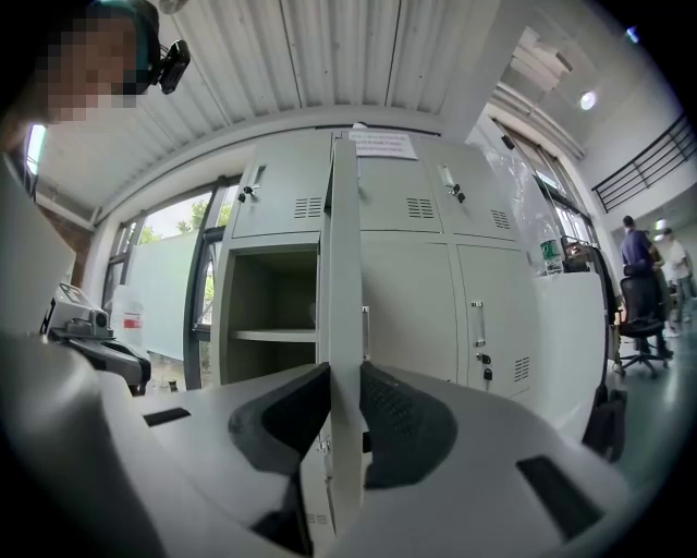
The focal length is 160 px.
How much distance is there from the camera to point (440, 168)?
1.380 ft

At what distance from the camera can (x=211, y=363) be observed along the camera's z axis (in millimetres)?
305

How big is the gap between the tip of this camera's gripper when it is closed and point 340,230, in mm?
90

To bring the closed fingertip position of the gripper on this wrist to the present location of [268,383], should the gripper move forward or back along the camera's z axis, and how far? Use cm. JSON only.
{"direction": "back", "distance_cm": 3.5}

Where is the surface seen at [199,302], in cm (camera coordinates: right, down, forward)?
(-122.1, 17.1, 108.3)

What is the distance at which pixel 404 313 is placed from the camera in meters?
0.326

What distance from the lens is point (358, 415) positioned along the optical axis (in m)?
0.097

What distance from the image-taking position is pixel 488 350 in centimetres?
30.2

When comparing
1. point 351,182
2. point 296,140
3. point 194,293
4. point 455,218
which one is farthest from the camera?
point 194,293

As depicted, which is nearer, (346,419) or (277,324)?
(346,419)

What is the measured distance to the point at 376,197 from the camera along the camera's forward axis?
0.392 metres

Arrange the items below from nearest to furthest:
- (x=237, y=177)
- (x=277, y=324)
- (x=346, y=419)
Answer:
(x=346, y=419), (x=277, y=324), (x=237, y=177)

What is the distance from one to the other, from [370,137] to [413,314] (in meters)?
0.571

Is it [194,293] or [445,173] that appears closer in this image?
[445,173]

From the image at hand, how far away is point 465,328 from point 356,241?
354 mm

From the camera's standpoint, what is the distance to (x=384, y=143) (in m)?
0.442

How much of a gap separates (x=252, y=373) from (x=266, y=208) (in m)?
0.489

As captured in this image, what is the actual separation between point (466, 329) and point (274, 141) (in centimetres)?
82.2

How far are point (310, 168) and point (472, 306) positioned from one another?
1.845ft

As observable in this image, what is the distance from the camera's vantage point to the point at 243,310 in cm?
42.2

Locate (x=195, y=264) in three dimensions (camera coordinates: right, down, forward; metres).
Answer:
(-1.259, -0.144, 1.070)

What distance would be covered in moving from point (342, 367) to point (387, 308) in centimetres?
24.2

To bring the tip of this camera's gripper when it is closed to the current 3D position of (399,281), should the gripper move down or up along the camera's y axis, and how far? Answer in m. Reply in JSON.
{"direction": "up", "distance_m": 0.053}

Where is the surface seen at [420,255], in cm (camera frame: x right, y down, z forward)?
(16.7, -6.0, 35.5)

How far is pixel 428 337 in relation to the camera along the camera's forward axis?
12.38 inches

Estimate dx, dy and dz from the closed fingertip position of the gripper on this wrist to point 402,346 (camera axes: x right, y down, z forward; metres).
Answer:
(0.117, 0.077, 0.205)
